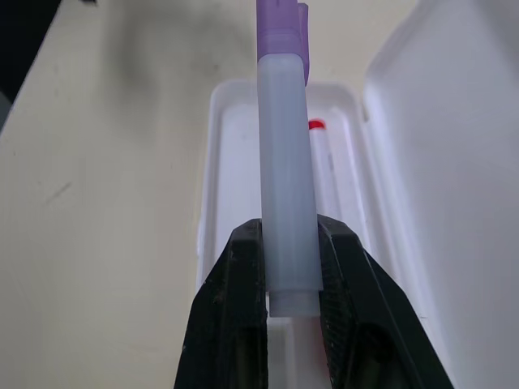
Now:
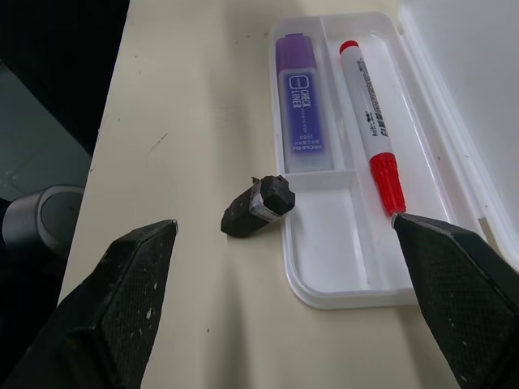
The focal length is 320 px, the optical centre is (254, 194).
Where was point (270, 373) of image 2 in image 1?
out of view
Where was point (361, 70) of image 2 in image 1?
moved
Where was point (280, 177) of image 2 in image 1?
moved
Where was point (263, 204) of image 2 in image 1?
moved
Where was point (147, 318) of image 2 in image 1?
on the gripper
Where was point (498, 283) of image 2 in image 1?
on the gripper
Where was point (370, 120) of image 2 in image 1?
moved
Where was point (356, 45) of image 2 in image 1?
moved
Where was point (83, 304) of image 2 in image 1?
on the gripper
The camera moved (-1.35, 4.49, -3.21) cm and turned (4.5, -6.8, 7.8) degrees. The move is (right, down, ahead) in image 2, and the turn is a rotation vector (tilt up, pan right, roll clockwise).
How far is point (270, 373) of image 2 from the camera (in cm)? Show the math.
Same point in image 1: out of view, so can't triangulate
Estimated depth ~ 15.1 cm
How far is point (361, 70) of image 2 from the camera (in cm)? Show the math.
Same point in image 1: it moved, so can't triangulate
Estimated depth ~ 20.4 cm
